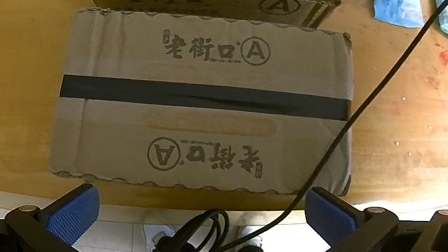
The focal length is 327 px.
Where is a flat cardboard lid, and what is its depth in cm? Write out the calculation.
Pixel: (204, 103)
Edges: (196, 187), (211, 18)
Size in pixels = sqrt((211 - 196)**2 + (187 - 18)**2) = 170 px
Physical size ~ 12.5 cm
Depth = focal length * physical size / size in pixels = 327 * 12.5 / 170 = 24.0 cm
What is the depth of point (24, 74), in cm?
31.6
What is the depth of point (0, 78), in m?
0.314
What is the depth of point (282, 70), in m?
0.236
